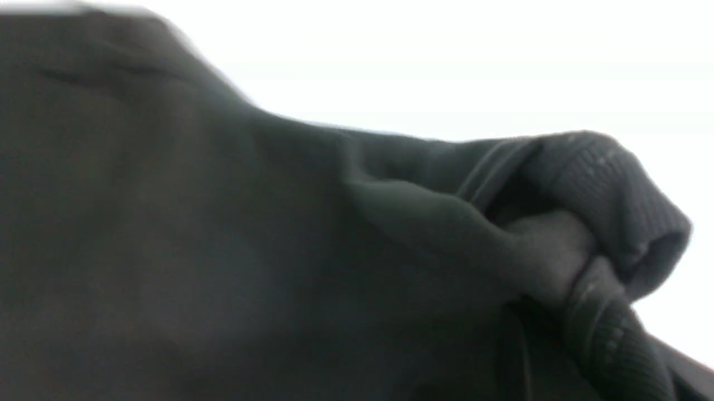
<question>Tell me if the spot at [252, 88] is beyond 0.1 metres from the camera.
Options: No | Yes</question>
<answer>Yes</answer>
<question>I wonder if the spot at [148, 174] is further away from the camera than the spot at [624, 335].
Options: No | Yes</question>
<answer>Yes</answer>
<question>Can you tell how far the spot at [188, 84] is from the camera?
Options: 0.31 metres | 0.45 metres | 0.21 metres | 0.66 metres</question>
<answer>0.31 metres</answer>
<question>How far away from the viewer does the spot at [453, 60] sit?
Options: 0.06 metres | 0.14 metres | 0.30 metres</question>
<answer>0.30 metres</answer>
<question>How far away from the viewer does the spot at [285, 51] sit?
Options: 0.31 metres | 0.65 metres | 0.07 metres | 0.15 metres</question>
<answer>0.31 metres</answer>
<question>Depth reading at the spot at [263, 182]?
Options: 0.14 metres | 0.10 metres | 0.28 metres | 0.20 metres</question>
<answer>0.28 metres</answer>
